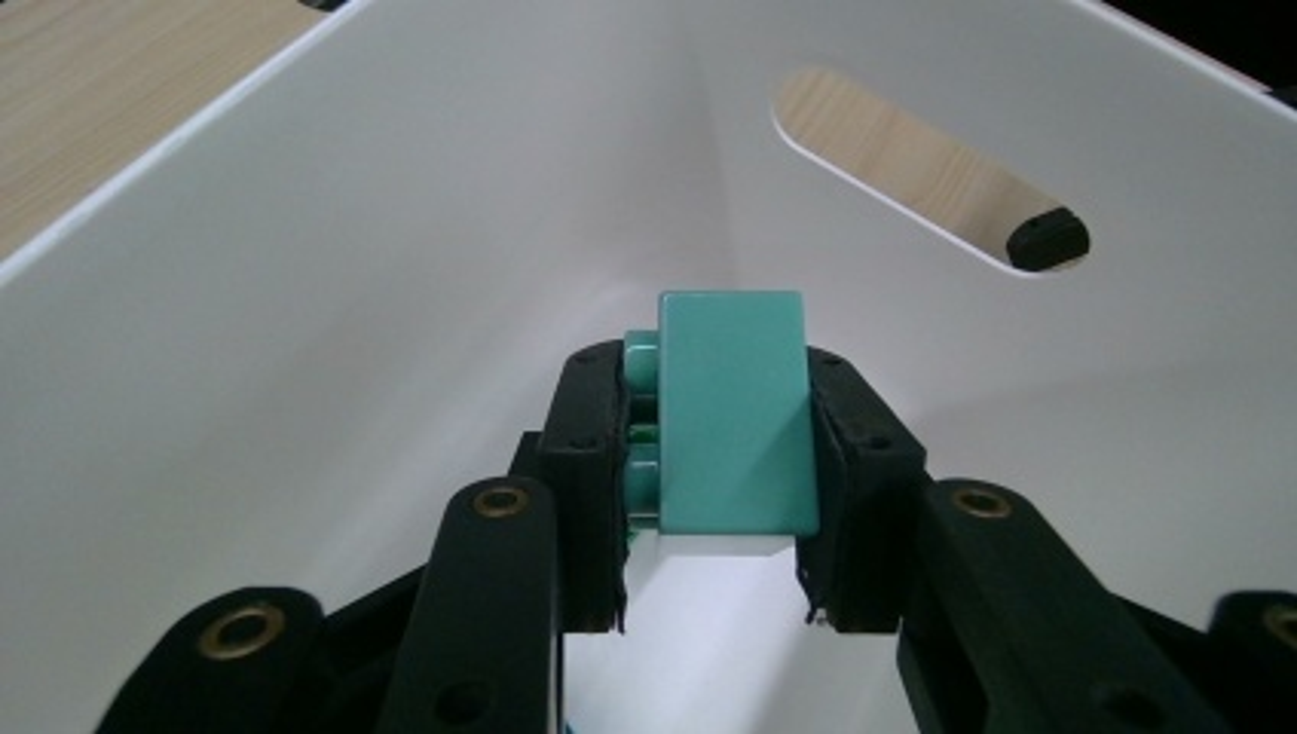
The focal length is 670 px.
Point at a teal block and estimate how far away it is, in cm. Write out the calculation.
Pixel: (735, 451)
Opposite edges: (738, 295), (738, 533)
Size in pixels = 533 - 295 = 238 px
Physical size ≈ 3.6 cm
Distance from the camera = focal length · physical size / size in pixels = 670 · 3.6 / 238 = 10.1 cm
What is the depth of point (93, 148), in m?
0.25
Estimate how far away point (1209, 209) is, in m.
0.13
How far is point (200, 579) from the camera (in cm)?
14.3
